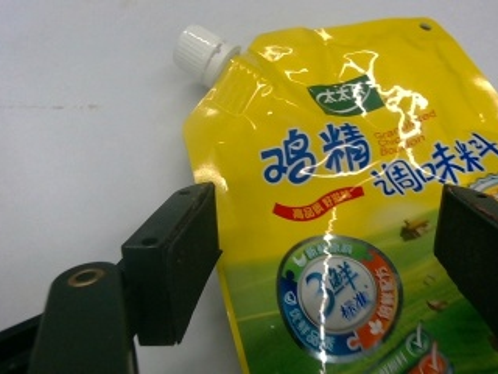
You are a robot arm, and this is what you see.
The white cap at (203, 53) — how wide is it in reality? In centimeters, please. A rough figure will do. The width across the white cap at (203, 53) works out to 2 cm.
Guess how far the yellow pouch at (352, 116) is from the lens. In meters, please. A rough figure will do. The yellow pouch at (352, 116) has a depth from the camera of 0.15 m.
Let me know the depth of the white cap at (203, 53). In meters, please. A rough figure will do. The z-distance from the camera to the white cap at (203, 53) is 0.14 m.
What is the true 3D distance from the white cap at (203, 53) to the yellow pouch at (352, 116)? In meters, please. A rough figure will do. The white cap at (203, 53) and the yellow pouch at (352, 116) sit about 0.07 m from each other.
